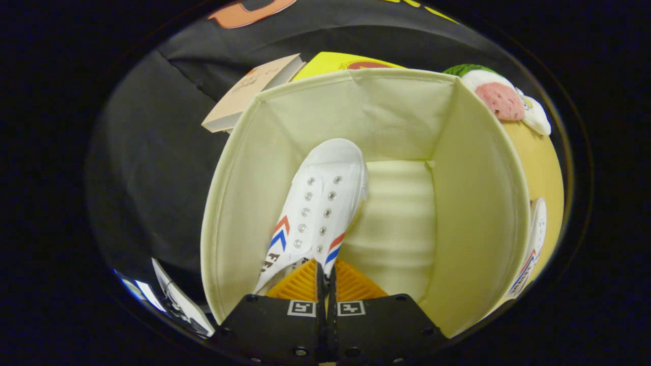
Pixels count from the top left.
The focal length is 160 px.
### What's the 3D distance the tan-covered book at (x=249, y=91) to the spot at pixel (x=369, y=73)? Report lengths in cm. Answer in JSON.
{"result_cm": 25.4}

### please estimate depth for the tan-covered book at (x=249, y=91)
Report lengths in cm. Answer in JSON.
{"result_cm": 23.1}

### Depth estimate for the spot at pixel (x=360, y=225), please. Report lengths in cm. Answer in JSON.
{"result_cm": 19.3}

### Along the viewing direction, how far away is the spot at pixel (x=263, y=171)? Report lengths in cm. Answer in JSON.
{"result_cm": 14.1}

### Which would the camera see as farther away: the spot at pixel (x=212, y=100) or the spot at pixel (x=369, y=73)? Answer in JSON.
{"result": "spot at pixel (x=212, y=100)"}

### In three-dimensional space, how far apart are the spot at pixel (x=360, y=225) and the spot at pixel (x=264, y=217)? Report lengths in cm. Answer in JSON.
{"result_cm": 11.3}

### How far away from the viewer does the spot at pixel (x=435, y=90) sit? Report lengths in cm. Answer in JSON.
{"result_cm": 9.3}

